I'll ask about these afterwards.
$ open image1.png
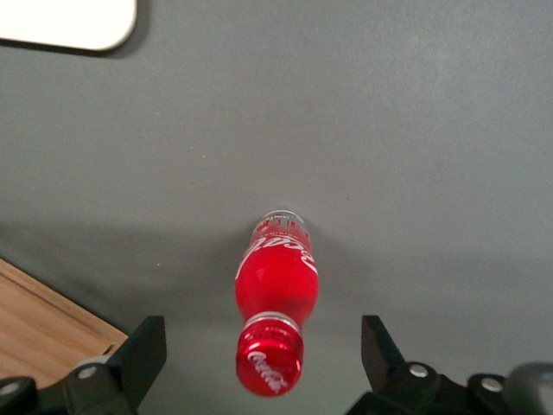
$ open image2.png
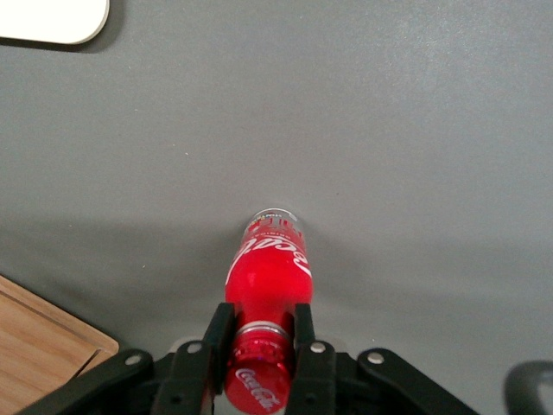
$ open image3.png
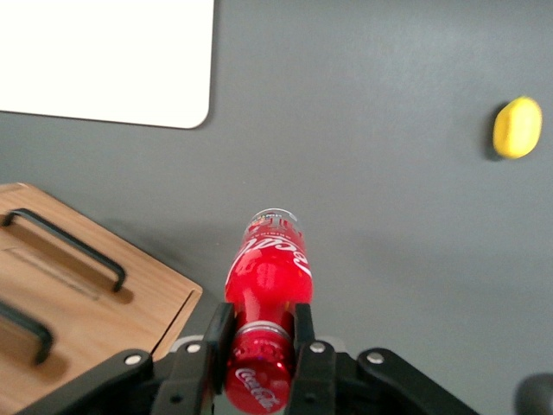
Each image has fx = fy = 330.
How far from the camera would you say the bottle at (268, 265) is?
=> 16.9 cm
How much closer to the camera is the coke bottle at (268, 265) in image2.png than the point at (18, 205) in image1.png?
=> 14.2 cm
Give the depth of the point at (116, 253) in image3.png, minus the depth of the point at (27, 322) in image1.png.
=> 23.8 cm
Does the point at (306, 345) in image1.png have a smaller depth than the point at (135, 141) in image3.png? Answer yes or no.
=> yes
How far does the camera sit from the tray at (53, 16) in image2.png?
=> 25.9 cm
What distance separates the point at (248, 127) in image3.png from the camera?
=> 51.3 cm
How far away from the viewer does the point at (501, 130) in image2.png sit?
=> 28.2 cm
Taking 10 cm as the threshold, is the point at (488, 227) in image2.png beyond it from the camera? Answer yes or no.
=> yes
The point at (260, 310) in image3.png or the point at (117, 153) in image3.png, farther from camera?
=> the point at (117, 153) in image3.png
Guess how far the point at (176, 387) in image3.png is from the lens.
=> 8.6 cm
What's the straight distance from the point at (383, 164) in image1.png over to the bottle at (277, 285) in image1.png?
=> 17.8 cm
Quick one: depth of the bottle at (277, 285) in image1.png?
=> 17.1 cm
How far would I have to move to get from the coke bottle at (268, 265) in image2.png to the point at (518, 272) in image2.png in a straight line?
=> 27.4 cm
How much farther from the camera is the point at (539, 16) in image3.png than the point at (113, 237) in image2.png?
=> 18.0 cm
